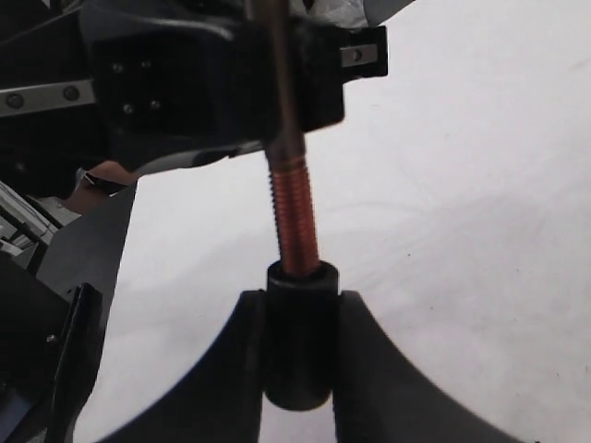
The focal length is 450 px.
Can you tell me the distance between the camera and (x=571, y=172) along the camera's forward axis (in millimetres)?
278

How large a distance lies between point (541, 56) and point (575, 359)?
276mm

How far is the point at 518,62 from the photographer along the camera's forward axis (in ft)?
1.294

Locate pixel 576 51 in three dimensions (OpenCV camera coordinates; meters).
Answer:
(0.221, -0.121, 0.363)

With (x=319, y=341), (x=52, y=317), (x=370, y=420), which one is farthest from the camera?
(x=52, y=317)

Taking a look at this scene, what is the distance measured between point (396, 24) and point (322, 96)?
56.5cm

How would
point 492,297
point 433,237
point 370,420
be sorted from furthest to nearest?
point 433,237, point 492,297, point 370,420

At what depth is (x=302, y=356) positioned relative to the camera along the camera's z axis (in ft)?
0.344

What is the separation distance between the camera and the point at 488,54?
0.428m

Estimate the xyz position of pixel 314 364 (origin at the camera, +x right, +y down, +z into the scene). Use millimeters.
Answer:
(3, 38, 106)

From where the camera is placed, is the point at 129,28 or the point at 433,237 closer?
the point at 129,28

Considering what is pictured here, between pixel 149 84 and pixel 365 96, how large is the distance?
417 mm

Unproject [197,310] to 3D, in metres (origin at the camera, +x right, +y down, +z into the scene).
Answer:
(-0.083, 0.088, 0.367)

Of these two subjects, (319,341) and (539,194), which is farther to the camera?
(539,194)

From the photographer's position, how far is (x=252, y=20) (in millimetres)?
91

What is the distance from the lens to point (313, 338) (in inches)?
4.11

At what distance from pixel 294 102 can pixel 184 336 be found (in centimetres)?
29.9

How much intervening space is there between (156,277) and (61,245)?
0.906 feet

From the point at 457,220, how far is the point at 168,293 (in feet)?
0.842

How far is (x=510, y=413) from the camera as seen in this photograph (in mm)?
200

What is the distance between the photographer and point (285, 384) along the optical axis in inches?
4.20

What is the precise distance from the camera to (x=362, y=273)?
1.002 ft
